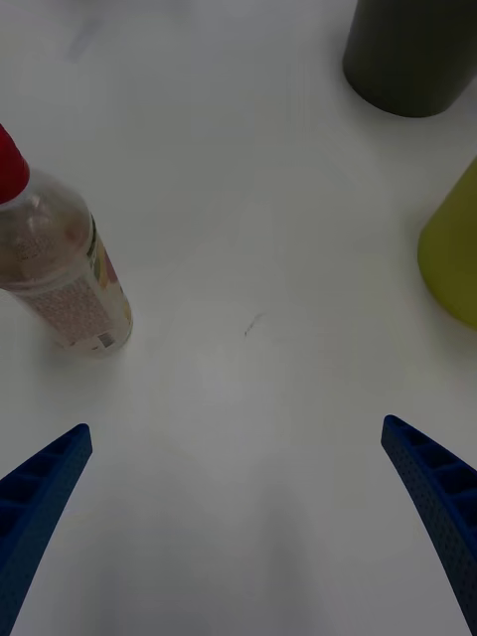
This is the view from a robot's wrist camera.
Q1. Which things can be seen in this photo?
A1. A clear bottle, a dark object with a rounded base, a yellow-green object and two blue gripper fingers can be seen over a pale surface.

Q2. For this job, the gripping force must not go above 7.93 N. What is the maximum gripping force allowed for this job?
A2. 7.93 N

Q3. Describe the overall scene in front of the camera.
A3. The camera looks down at a pale, mostly bare surface with a red-capped bottle on the left and a dark object and a yellow-green object on the right. Two blue gripper fingers reach in from the lower corners, with nothing between them.

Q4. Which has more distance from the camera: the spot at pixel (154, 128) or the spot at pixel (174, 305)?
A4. the spot at pixel (154, 128)

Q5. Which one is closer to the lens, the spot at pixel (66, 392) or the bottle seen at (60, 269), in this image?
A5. the bottle seen at (60, 269)

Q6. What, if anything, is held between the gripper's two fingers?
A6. The gripper isn't holding anything; its fingers are open and empty.

